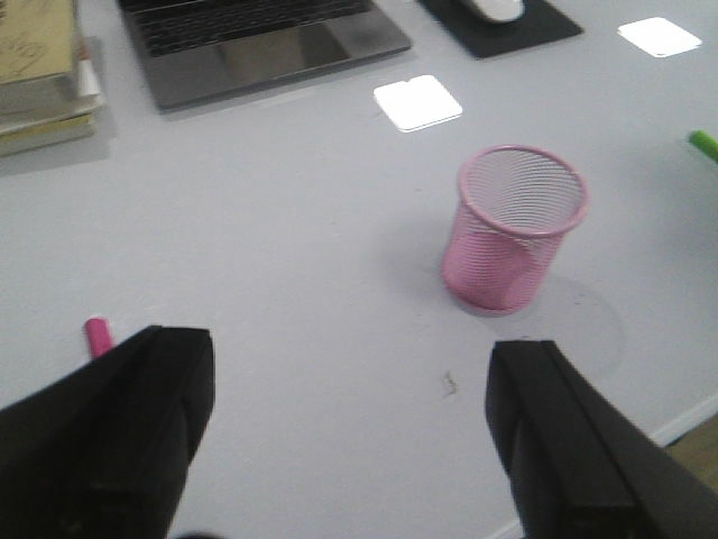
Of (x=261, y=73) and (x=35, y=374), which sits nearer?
(x=35, y=374)

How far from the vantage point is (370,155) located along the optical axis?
540mm

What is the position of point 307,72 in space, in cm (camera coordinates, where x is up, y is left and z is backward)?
(19.2, 5.8, -61.6)

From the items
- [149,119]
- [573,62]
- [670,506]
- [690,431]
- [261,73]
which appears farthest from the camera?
[573,62]

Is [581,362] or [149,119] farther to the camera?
[149,119]

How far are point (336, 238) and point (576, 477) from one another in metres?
0.402

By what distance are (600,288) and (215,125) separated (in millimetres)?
392

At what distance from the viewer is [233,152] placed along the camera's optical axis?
537mm

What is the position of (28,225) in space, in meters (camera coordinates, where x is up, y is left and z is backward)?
(0.016, 0.280, -0.469)

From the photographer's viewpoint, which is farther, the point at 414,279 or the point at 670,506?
the point at 414,279

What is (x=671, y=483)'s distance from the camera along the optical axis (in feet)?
0.236

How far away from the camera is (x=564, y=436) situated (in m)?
0.082

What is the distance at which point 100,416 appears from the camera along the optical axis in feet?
0.271

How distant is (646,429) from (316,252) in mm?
273

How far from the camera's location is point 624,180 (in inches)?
20.97

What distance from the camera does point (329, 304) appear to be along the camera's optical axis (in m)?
0.428

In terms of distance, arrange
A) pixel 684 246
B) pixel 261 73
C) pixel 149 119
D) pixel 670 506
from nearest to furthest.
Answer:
pixel 670 506
pixel 684 246
pixel 149 119
pixel 261 73

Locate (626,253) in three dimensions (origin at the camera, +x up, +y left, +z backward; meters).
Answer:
(-0.007, -0.228, -0.474)

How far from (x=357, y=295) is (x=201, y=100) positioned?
0.961 ft

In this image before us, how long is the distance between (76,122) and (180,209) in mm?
148

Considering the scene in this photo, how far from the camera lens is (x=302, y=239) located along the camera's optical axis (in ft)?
1.539

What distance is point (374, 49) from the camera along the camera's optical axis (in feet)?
2.116

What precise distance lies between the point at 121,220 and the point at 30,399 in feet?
1.399
